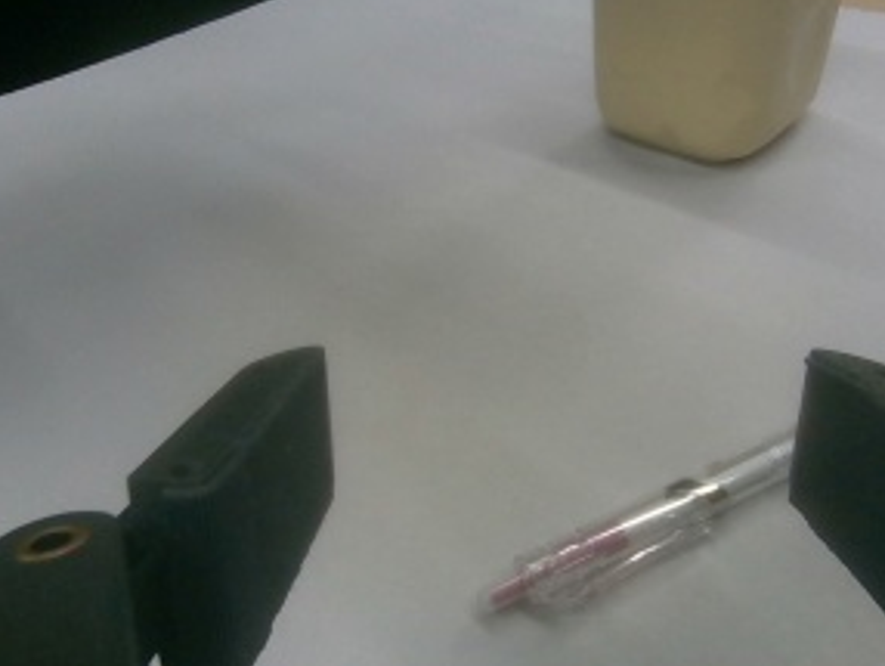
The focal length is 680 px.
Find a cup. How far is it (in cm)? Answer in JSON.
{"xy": [713, 63], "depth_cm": 25.9}
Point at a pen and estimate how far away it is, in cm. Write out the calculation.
Location: (651, 534)
Edges: (629, 507), (655, 563)
Span in the image = sqrt((655 - 629)^2 + (563 - 507)^2) = 62 px
True span ≈ 1.5 cm
Depth = focal length * true span / span in the image = 680 * 1.5 / 62 = 16.5 cm
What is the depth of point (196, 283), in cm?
26.9
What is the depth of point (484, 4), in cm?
47.6
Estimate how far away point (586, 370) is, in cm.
21.5
